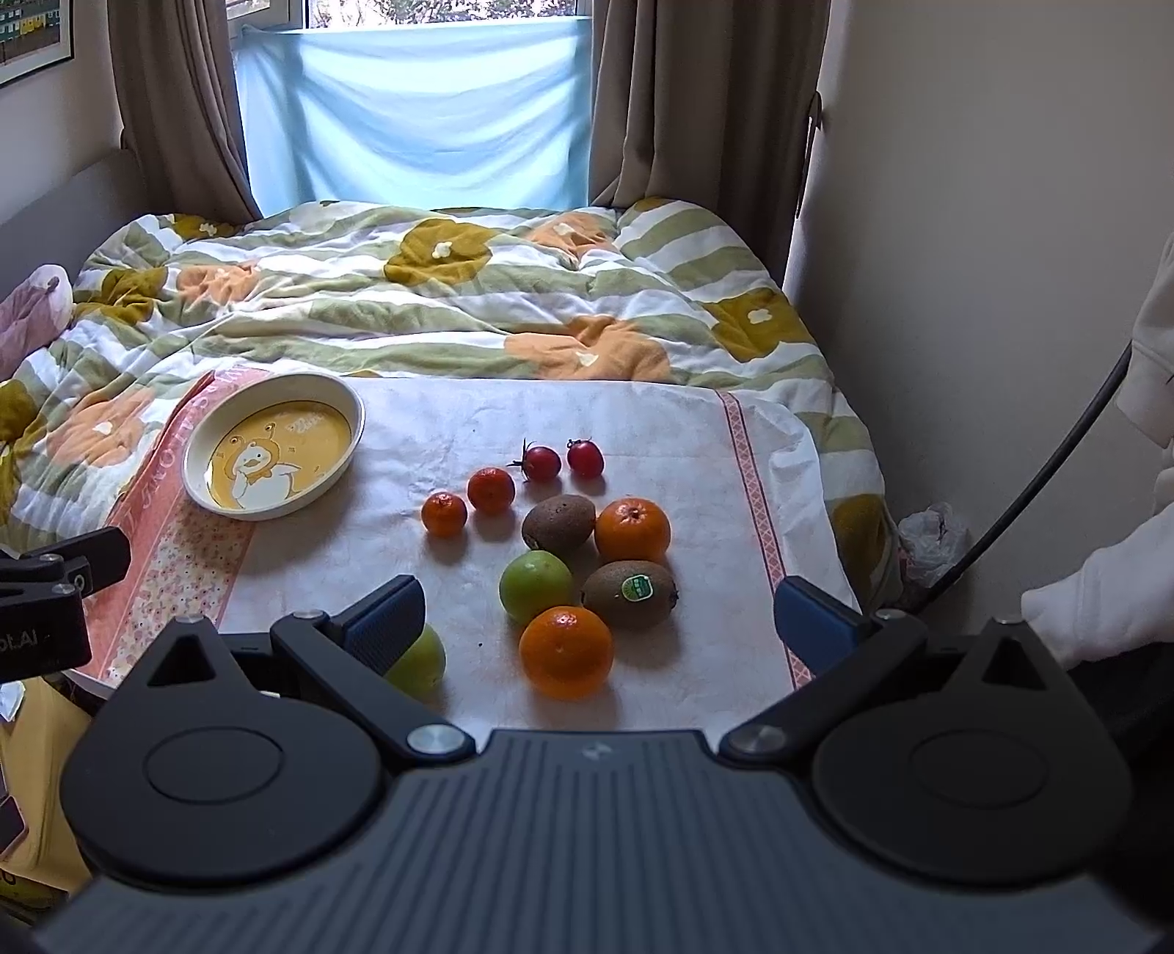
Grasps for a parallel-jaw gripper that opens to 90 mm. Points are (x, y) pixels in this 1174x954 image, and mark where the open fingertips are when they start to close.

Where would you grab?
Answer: [[418, 512], [473, 535]]

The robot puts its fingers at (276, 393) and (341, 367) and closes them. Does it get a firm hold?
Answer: No

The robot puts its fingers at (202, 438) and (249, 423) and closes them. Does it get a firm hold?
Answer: No

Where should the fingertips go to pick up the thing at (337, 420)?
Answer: [[299, 443], [371, 409]]

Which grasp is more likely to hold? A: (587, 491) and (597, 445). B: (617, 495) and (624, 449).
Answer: A

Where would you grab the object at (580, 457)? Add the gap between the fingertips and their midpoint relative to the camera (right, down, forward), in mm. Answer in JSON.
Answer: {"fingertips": [[550, 451], [619, 478]], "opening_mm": 69, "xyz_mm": [-9, 12, 500]}

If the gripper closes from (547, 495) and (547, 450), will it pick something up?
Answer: Yes

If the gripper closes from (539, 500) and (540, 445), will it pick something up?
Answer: Yes

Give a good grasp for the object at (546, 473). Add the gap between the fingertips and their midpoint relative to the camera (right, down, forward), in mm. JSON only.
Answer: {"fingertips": [[517, 459], [565, 481]], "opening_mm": 51, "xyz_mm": [-48, 17, 491]}

